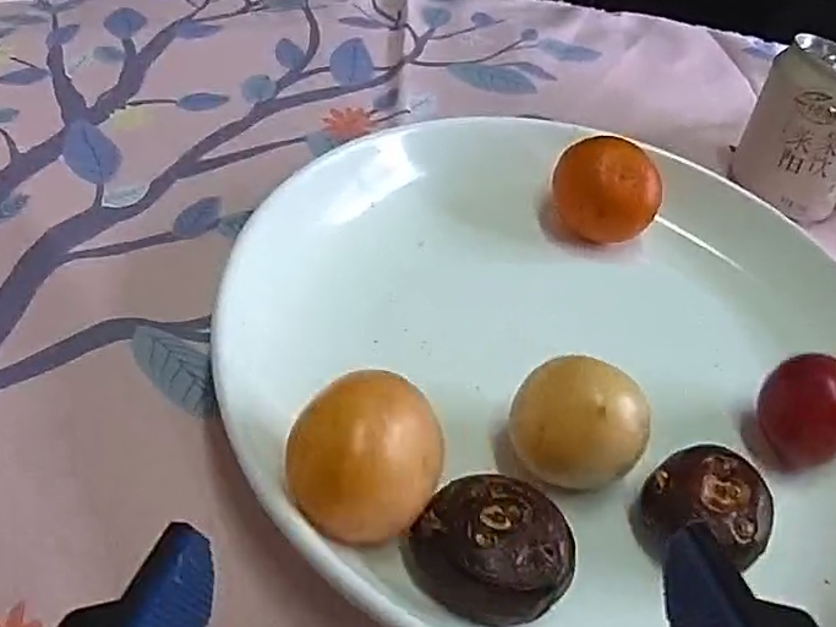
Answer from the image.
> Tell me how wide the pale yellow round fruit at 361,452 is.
4.1 centimetres
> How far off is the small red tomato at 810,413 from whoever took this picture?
23.1 centimetres
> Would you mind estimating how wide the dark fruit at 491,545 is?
4.1 centimetres
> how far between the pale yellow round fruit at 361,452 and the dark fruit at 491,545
4.0 centimetres
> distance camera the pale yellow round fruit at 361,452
17.3 centimetres
